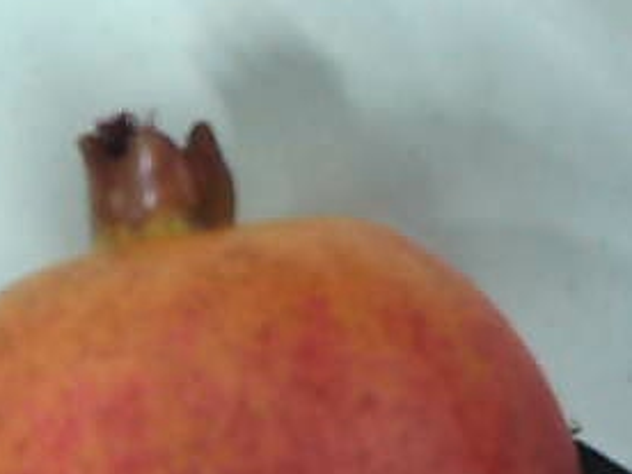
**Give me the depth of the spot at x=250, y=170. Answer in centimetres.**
14.4 centimetres

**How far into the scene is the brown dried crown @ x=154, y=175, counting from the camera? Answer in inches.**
4.1 inches

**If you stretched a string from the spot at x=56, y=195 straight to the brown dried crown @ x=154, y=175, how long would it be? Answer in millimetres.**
48 millimetres

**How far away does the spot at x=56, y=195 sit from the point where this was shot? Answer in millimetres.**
146 millimetres

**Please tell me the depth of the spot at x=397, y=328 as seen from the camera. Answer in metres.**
0.094 metres

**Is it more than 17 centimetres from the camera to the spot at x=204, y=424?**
nope

